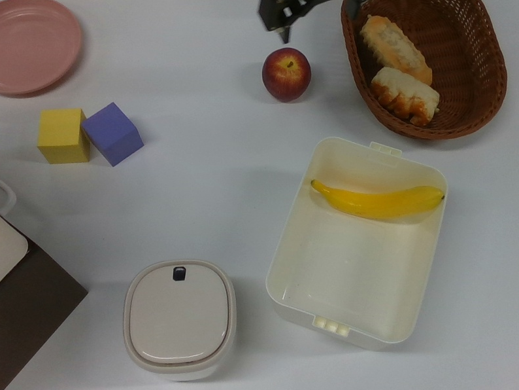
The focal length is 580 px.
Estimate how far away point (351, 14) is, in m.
0.722
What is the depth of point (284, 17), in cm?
66.4
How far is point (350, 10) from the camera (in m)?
0.721
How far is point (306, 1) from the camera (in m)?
0.641
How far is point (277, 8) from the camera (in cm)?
63.1
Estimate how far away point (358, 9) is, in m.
0.707
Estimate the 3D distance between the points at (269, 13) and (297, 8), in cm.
3.3
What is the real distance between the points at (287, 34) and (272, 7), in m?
0.068
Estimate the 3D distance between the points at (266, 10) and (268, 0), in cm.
2.6
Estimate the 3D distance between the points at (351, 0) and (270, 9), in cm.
12.7
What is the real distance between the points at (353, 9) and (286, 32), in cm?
9.2
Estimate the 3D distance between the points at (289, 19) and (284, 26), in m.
0.012
